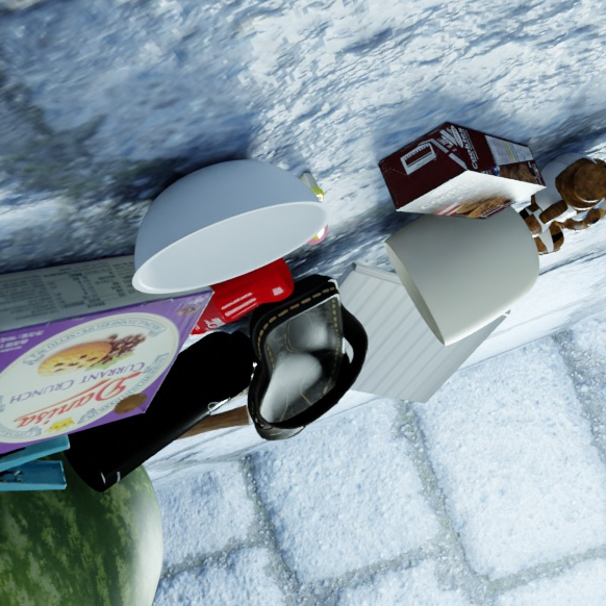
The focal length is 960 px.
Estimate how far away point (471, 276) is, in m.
0.70
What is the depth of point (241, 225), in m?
0.48
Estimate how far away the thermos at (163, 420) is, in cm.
84.4
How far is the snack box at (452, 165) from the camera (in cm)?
62.7
